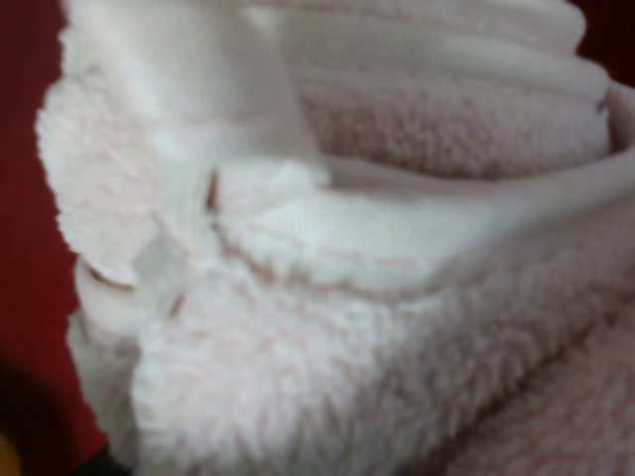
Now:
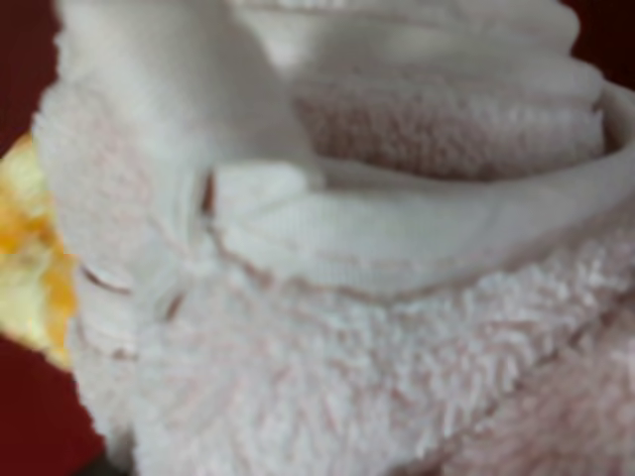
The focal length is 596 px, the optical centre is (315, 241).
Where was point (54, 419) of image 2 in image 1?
out of view
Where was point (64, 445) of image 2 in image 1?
out of view
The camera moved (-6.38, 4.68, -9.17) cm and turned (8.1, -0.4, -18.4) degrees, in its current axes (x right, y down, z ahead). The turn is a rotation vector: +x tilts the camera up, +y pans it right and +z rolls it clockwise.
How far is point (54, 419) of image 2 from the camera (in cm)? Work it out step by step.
Match in image 1: out of view, so can't triangulate
Depth by eye ≈ 32.9 cm
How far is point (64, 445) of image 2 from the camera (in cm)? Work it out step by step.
Match in image 1: out of view, so can't triangulate
Depth by eye ≈ 33.2 cm
